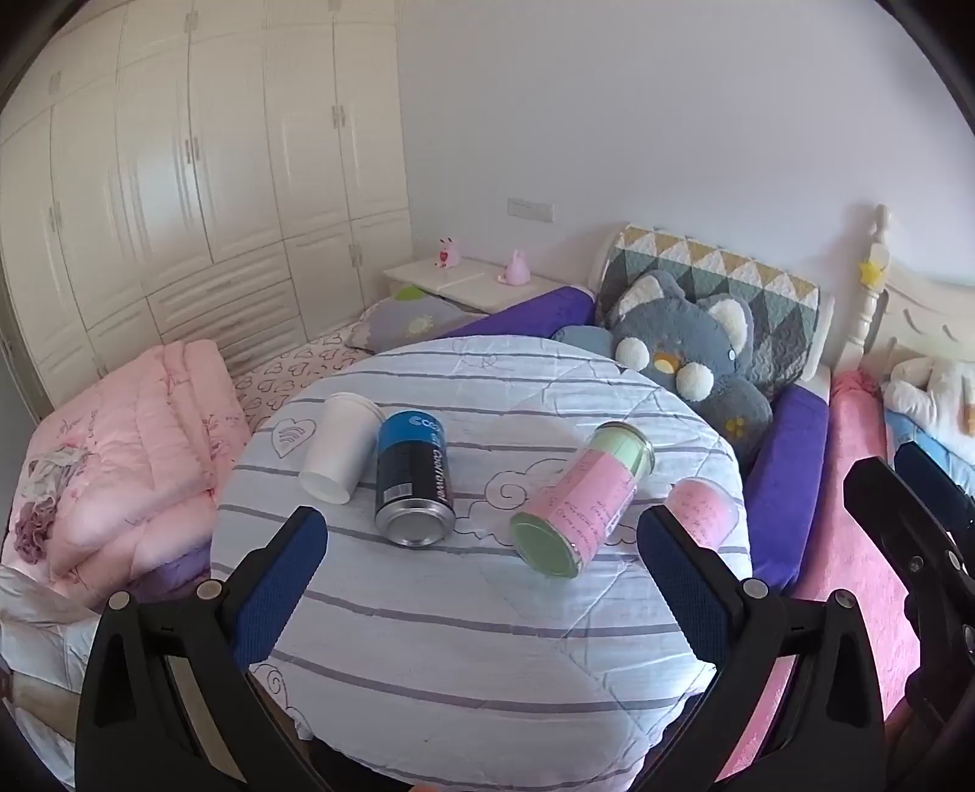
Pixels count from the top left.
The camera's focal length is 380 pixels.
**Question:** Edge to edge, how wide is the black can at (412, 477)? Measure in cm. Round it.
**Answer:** 6

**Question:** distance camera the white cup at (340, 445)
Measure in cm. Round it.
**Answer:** 33

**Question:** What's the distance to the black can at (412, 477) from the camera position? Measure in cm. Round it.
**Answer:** 29

